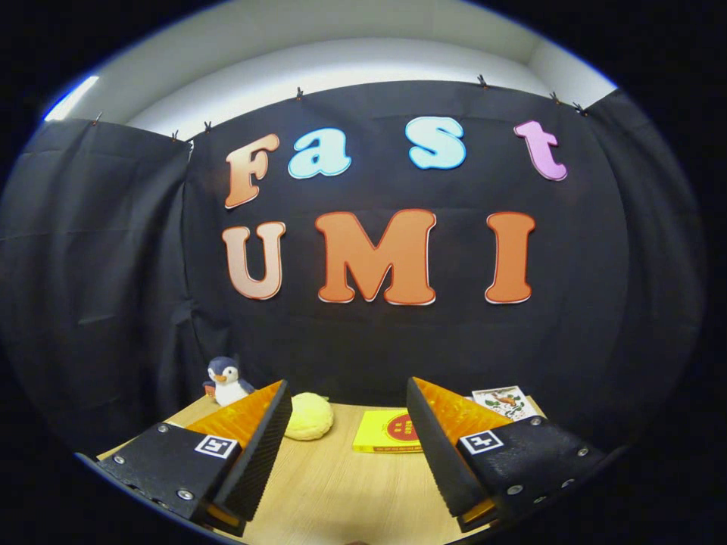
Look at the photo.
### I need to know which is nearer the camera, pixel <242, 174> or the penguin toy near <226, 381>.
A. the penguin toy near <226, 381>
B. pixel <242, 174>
A

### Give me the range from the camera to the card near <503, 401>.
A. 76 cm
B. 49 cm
B

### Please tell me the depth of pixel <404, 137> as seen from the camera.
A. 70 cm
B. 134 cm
A

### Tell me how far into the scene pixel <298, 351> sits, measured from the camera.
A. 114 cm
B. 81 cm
B

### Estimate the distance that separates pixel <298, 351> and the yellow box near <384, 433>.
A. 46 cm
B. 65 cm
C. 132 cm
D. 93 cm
A

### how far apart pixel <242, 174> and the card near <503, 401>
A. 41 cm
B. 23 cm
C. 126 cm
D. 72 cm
C

